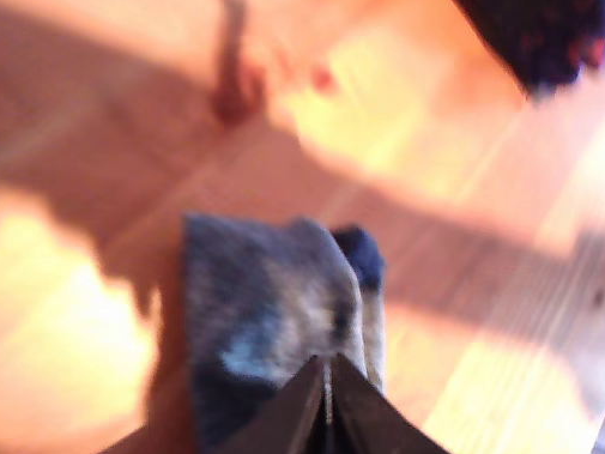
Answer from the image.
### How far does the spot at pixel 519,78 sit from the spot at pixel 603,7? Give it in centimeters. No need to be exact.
Best guess: 5 centimeters.

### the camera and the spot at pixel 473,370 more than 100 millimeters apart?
Yep.

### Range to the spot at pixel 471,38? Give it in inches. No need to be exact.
About 12 inches from the camera.

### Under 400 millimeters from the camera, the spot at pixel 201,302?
Yep.

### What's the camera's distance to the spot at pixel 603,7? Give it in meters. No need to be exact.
0.28 meters, roughly.

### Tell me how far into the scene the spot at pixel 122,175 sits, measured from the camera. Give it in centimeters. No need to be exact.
20 centimeters.

